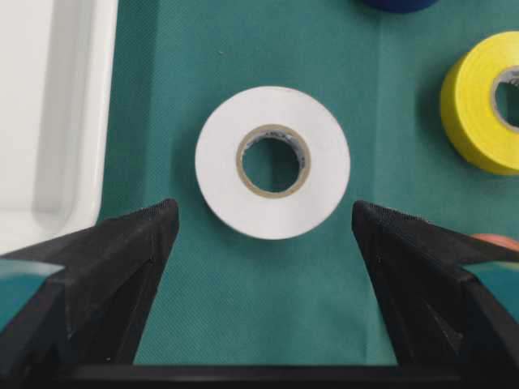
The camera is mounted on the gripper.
Prompt: Estimate how far from the lens the white roll at [284, 113] is. (in mm) Use a full sentence.
Response: From where the picture was taken, the white roll at [284, 113] is about 256mm away.

Prompt: For a 100mm opening, is the white roll at [284, 113] narrow enough?
Response: yes

Prompt: Depth to the yellow roll at [480, 134], please. (in mm) Use a full sentence.
Response: In camera coordinates, the yellow roll at [480, 134] has a depth of 264mm.

